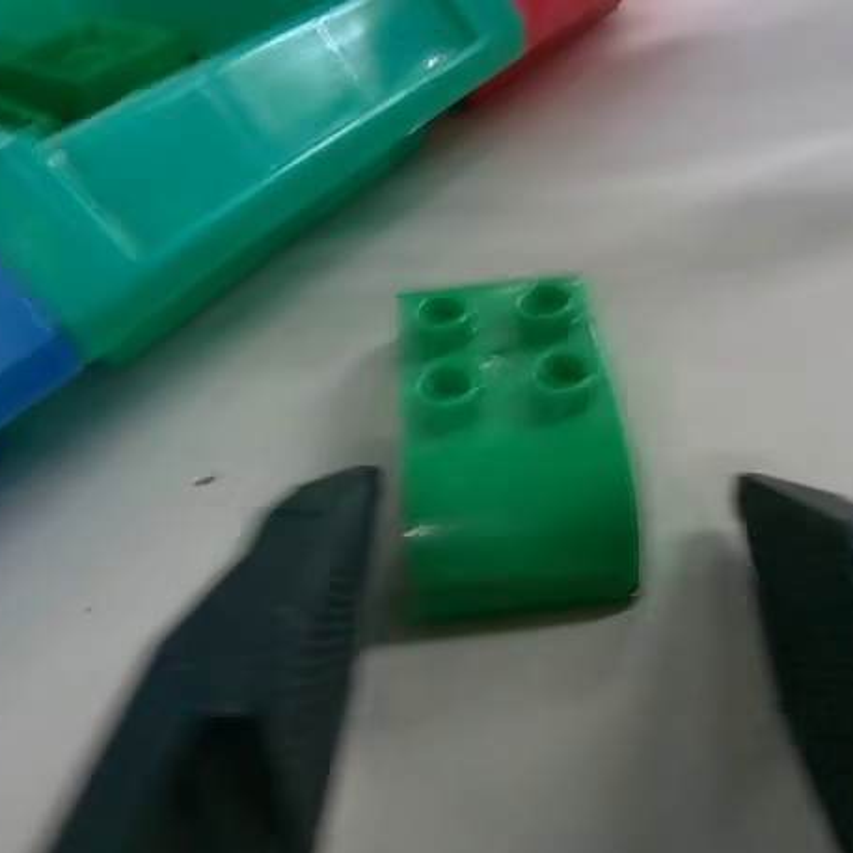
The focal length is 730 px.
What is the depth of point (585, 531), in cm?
9.9
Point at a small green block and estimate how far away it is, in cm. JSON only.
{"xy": [81, 73], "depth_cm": 18.3}
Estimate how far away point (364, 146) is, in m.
0.144
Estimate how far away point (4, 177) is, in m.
0.108
